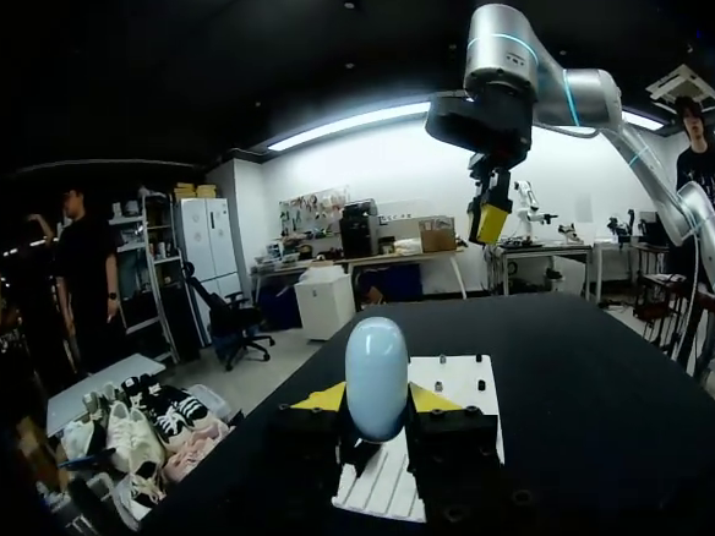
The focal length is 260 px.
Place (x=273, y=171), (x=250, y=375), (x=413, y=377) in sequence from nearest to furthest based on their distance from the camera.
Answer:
(x=413, y=377) < (x=250, y=375) < (x=273, y=171)

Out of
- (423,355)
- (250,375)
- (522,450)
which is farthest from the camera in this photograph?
(250,375)

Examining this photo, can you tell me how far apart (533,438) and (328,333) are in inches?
93.40

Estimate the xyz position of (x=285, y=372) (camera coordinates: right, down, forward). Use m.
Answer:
(-0.619, 0.866, 1.994)

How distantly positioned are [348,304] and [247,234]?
2019 mm

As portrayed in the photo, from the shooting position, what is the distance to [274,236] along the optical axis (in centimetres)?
399.2

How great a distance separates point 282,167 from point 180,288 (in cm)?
239.5

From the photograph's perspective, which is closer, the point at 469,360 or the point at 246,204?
the point at 469,360

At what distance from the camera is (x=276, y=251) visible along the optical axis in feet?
12.464

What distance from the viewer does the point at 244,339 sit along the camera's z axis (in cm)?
239.5

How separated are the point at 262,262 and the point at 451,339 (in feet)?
11.225

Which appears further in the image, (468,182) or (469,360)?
(468,182)

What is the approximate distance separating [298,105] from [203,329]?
323.0 centimetres

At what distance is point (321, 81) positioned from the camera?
9.250ft

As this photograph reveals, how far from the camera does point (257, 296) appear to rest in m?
3.517

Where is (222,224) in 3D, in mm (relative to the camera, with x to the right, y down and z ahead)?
(-1919, -638, 3275)

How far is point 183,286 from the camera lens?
2.576 meters

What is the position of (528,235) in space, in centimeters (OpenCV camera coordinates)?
(177.9, -37.8, 228.1)

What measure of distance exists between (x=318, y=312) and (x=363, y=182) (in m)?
1.874

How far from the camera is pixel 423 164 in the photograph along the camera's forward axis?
3051 mm

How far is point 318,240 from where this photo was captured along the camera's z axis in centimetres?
366.1

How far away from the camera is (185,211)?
105.03 inches

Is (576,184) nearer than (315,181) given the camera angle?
Yes
